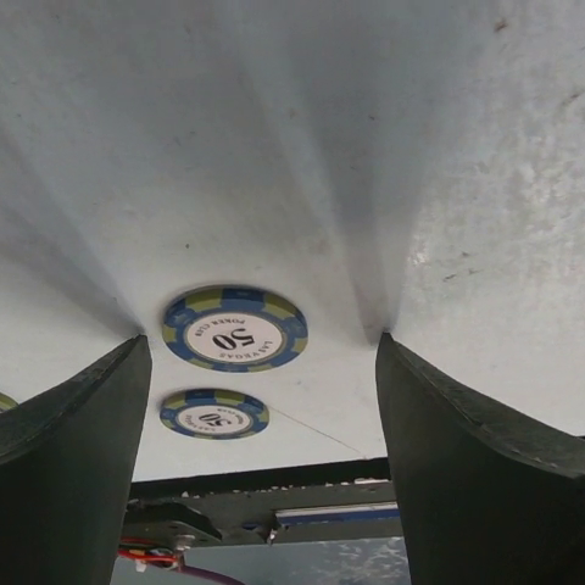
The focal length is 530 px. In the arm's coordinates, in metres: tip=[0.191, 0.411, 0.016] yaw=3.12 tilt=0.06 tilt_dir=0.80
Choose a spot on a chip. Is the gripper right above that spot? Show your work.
Chip: at (232, 326)
Going straight down, the gripper lands at: (262, 348)
Offset right in the picture ≈ -0.008 m
Offset up in the picture ≈ 0.012 m
Picture right, in the arm's axes = (cos(yaw), sin(yaw)) = (cos(3.12), sin(3.12)) = (-1.000, 0.022)
Picture up, in the arm's axes = (-sin(yaw), cos(yaw)) = (-0.022, -1.000)
Move = offset right × picture right + offset up × picture up = -0.008 × (-1.000, 0.022) + 0.012 × (-0.022, -1.000) = (0.008, -0.012) m
Target = tip + move = (0.191, 0.411) + (0.008, -0.012) = (0.199, 0.399) m
Distance to move = √(0.008² + (-0.012)²) = 0.014 m
Lined up (within 0.02 m)? 0.014 < 0.02, so yes
